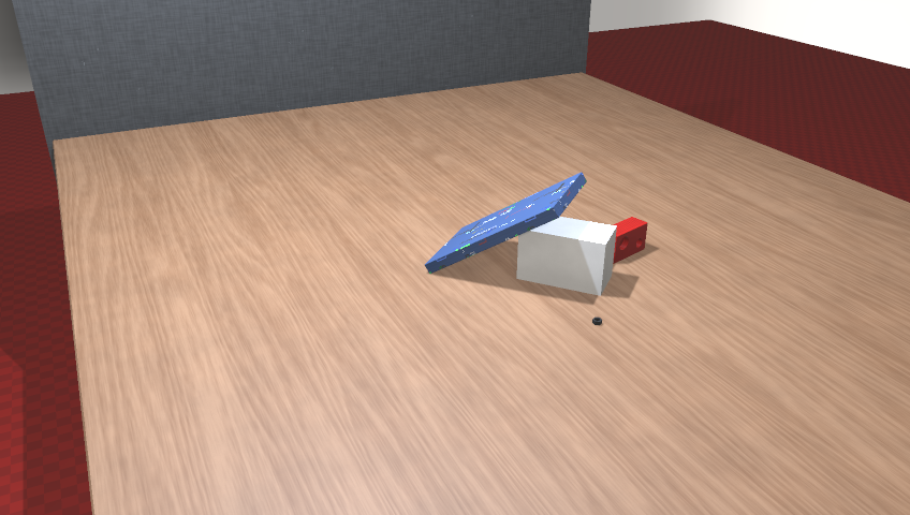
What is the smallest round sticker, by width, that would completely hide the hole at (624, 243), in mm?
19
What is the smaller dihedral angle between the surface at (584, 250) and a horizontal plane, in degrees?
90
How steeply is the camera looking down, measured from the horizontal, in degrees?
27
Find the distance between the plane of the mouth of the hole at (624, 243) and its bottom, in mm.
8
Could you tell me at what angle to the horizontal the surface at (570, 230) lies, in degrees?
0
